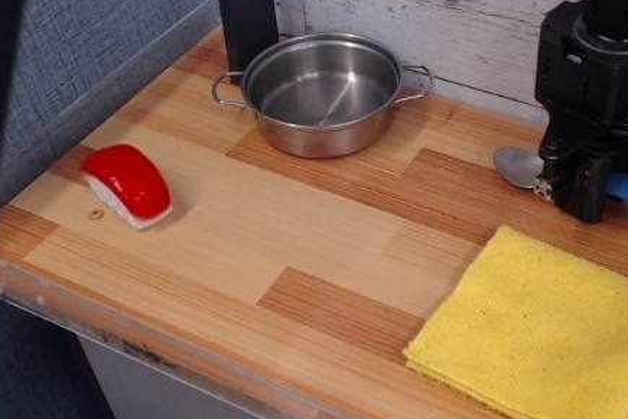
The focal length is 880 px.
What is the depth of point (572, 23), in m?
0.426
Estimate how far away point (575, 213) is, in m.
0.483
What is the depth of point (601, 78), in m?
0.423
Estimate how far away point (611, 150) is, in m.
0.484
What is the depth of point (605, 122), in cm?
43.6
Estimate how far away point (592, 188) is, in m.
0.452
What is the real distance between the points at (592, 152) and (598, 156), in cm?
0.4
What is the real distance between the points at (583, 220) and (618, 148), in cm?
4.4
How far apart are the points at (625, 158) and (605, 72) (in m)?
0.073
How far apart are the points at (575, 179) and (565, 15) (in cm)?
8.3
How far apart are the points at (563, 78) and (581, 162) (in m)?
0.043
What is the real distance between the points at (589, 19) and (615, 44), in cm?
1.7
